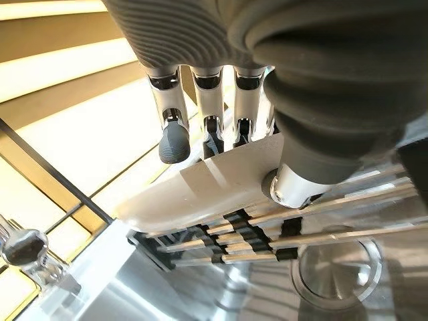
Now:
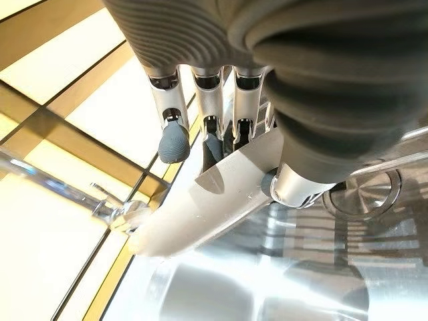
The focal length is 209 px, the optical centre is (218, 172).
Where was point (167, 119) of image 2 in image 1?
moved
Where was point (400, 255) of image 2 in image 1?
out of view
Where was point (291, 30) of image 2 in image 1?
on the gripper
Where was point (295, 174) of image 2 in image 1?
on the gripper
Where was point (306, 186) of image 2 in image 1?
on the gripper
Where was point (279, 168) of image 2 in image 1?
on the gripper
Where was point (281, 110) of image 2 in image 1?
on the gripper
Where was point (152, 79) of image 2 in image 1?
on the gripper
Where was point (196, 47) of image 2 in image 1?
on the gripper
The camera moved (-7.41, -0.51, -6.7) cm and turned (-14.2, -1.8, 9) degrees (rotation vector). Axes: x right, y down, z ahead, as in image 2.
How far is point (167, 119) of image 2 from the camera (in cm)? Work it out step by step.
In image 1: it moved, so can't triangulate
Depth by eye ≈ 12.6 cm
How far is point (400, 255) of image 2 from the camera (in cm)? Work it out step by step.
In image 1: out of view, so can't triangulate
Depth by eye ≈ 32.1 cm
